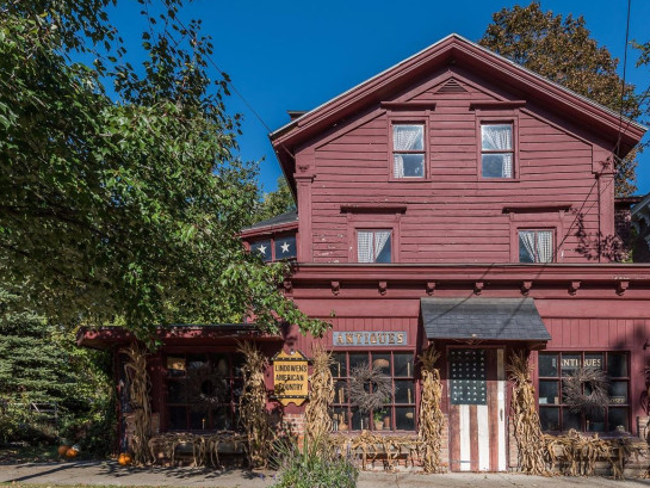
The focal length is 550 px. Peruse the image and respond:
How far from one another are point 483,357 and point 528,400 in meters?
1.21

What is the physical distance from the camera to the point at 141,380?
12005 mm

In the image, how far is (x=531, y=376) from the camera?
36.7 ft

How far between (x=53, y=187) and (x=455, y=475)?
879 centimetres

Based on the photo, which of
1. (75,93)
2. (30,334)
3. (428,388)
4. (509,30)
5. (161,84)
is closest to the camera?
(75,93)

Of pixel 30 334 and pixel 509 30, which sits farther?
pixel 509 30

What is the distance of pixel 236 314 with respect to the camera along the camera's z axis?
34.1ft

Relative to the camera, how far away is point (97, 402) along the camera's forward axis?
16.8 metres

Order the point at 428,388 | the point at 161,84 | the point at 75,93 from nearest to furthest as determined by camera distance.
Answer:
the point at 75,93 < the point at 161,84 < the point at 428,388

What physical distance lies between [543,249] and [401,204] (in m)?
3.72

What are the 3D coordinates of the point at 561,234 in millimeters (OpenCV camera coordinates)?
(5863, -238, 13255)

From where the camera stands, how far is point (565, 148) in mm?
13508

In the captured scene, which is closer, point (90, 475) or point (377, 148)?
point (90, 475)

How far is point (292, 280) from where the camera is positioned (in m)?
11.7

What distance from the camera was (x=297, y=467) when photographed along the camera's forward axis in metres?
7.81

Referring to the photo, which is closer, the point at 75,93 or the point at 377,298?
the point at 75,93

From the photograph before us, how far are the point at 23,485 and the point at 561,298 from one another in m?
10.9

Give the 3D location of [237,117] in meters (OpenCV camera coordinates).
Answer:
(-1.61, -2.35, 10.33)

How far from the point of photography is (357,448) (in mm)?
11095

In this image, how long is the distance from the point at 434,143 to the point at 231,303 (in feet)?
22.7

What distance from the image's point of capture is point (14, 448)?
48.8 feet

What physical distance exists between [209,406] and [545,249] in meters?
8.80

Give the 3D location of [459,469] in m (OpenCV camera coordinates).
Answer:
(2.77, 4.62, 11.05)
